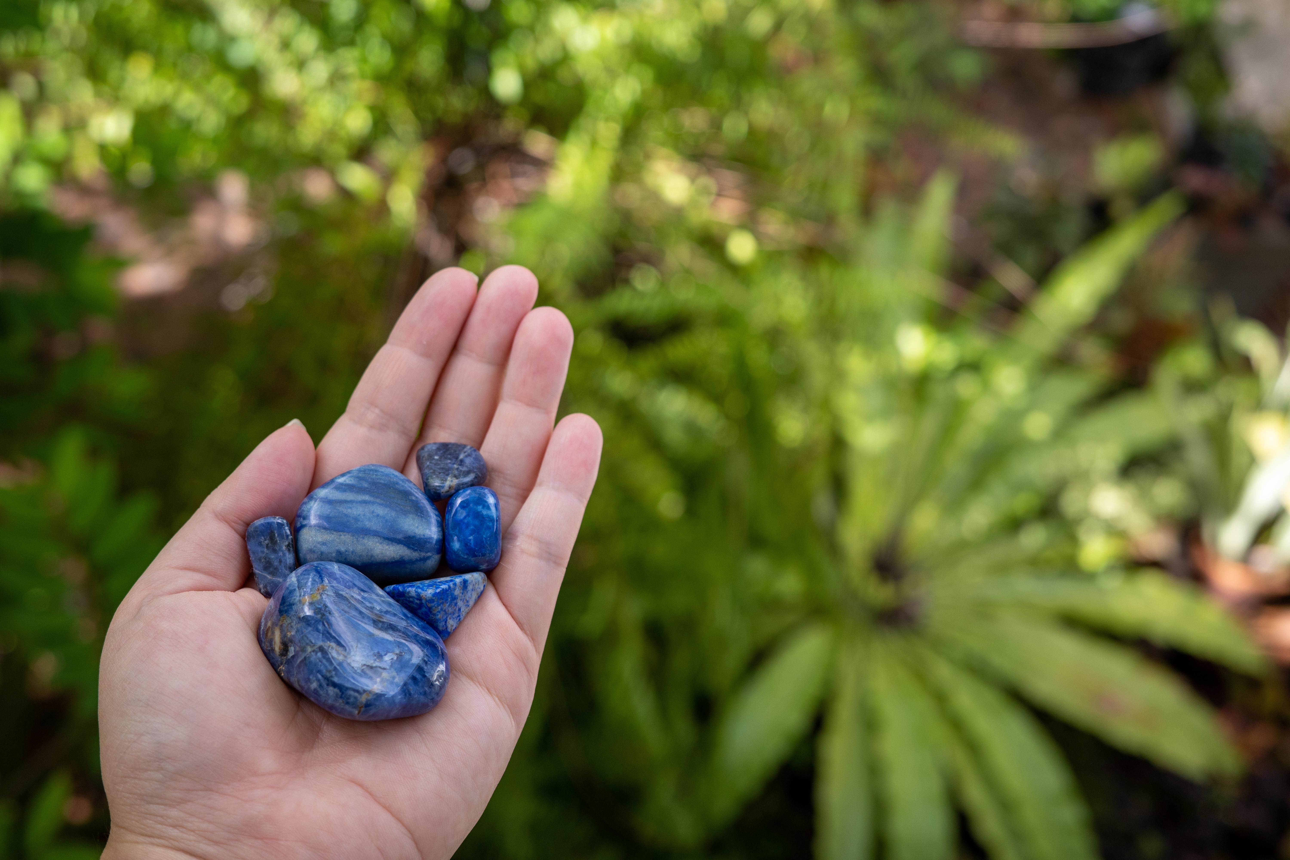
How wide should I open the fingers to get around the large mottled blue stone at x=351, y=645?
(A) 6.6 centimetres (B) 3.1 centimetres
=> B
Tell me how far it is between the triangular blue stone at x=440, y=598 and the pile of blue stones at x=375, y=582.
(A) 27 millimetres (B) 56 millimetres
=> A
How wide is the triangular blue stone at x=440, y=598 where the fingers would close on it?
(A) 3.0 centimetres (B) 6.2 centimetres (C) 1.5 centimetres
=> C
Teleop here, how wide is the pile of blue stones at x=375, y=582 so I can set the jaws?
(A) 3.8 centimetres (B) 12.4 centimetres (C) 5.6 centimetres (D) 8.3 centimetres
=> C
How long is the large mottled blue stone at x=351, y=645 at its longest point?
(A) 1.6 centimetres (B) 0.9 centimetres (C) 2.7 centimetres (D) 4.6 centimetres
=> D
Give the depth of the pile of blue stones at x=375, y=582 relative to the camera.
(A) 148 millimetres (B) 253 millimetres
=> B
